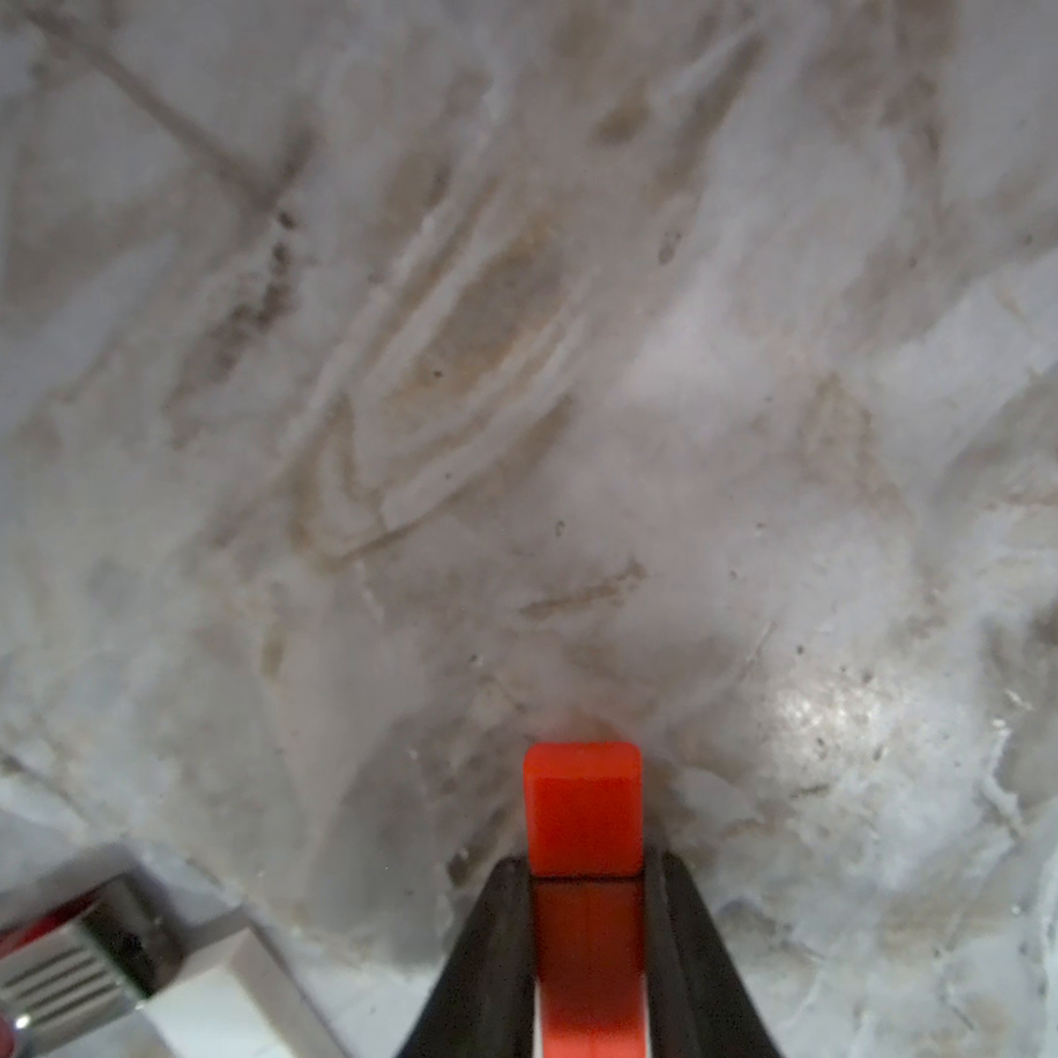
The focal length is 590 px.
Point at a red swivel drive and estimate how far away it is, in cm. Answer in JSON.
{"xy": [0, 979], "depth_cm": 8.9}
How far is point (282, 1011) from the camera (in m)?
0.097
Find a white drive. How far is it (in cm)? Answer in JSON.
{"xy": [231, 999], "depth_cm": 9.3}
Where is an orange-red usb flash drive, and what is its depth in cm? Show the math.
Pixel: (584, 805)
Edge pixels: (534, 902), (642, 899)
Apparent size = √((642 - 534)² + (902 - 899)²) = 108 px
True size ≈ 1.5 cm
Distance = focal length · true size / apparent size = 590 · 1.5 / 108 = 8.2 cm
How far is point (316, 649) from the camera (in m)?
0.086
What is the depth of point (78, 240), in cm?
7.4
